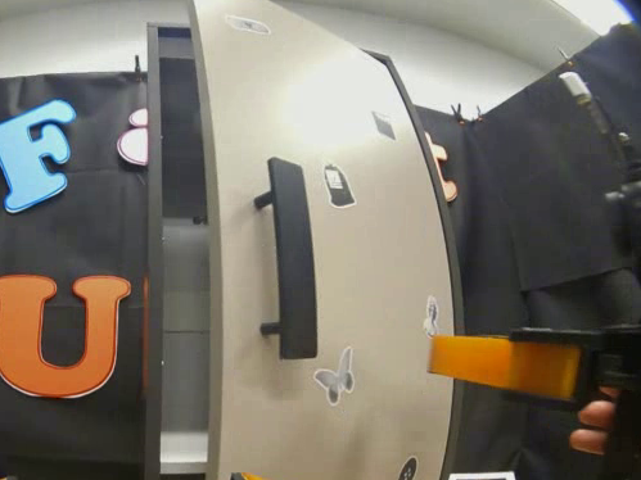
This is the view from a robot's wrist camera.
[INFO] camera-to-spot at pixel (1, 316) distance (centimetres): 62
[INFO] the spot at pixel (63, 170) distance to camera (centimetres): 81
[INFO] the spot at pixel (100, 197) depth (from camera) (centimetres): 81
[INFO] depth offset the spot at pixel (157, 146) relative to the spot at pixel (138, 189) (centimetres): -44
